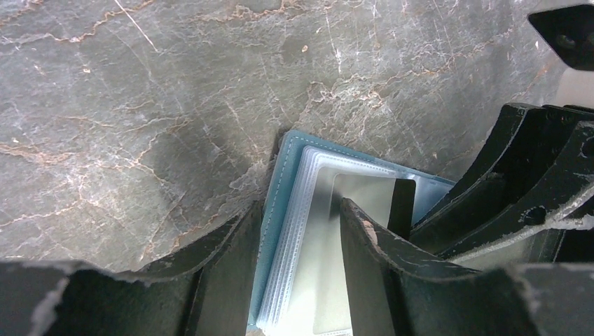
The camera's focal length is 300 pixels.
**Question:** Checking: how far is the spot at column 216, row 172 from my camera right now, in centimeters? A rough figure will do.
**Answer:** 14 centimeters or so.

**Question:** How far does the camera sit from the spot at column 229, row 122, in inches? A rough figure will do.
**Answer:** The depth is 6 inches.

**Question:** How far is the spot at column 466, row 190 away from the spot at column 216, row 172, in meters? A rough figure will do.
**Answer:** The distance is about 0.13 meters.

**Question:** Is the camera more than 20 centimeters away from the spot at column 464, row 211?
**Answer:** nope

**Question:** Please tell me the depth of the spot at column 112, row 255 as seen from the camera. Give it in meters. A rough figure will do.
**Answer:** The spot at column 112, row 255 sits about 0.13 meters away.

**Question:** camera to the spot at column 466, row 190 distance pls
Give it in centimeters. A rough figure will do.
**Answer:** I'd say 17 centimeters.

